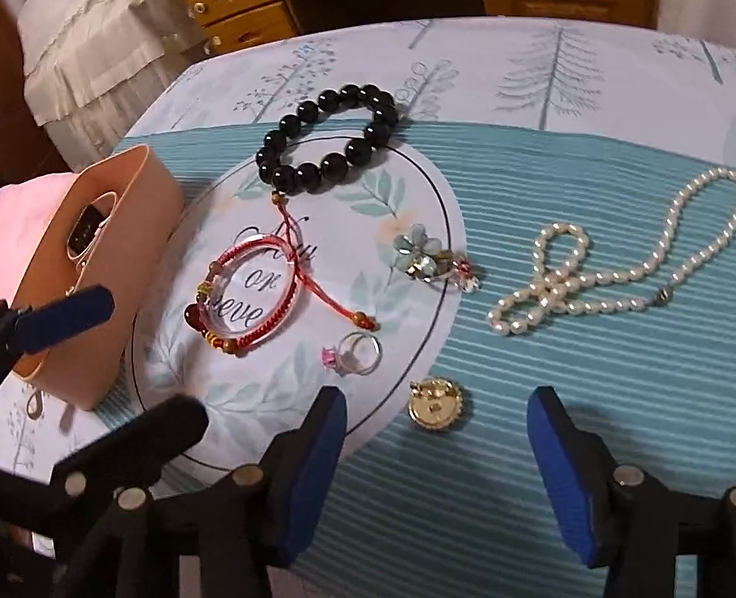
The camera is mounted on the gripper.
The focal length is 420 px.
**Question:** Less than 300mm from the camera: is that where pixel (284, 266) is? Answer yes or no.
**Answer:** Yes

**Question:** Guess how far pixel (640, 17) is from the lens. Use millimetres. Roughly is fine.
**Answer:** 528mm

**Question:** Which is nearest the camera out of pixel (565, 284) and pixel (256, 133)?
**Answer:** Pixel (565, 284)

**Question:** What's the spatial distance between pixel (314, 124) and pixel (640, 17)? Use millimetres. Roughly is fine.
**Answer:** 742mm

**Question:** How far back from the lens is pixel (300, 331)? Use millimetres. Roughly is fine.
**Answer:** 180mm

